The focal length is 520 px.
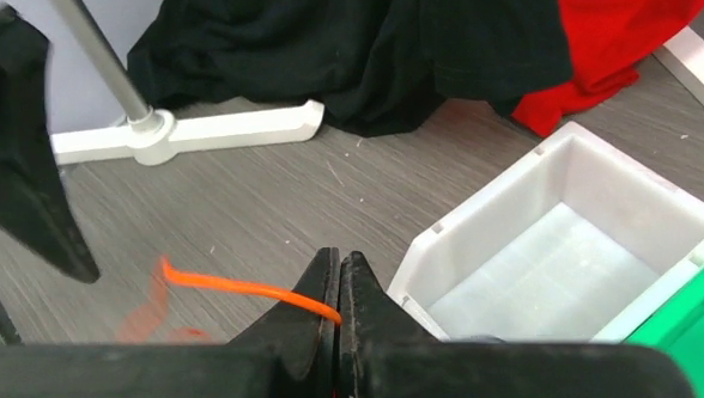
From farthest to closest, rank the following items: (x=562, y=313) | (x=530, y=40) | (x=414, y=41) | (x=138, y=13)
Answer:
1. (x=138, y=13)
2. (x=562, y=313)
3. (x=414, y=41)
4. (x=530, y=40)

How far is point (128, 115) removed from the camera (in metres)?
0.509

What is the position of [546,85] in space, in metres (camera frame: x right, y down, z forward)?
(0.117, -0.068, 0.310)

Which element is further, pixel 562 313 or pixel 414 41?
pixel 562 313

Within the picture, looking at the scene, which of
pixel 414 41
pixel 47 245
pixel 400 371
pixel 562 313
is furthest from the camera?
pixel 562 313

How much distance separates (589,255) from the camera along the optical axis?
0.376 m

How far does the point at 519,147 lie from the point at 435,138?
7.4 centimetres

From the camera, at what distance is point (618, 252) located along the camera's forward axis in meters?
0.372

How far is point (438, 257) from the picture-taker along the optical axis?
0.338 metres

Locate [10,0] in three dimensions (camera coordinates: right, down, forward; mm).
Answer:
(-351, -204, 524)

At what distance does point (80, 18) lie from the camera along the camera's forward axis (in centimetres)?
42.9

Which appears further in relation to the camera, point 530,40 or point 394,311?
point 530,40

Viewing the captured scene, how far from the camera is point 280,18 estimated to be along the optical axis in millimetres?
511

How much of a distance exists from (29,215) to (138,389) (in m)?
0.210

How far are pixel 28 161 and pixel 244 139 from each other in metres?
0.328

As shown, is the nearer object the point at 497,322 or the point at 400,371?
the point at 400,371

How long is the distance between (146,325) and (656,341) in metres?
0.366

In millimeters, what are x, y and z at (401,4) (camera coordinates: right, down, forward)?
(30, -119, 315)

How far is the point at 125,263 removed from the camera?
46.9cm

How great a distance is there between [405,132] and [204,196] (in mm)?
201

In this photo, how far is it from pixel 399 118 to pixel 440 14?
200mm

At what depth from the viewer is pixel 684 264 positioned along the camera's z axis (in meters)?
0.282

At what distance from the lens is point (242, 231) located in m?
0.461
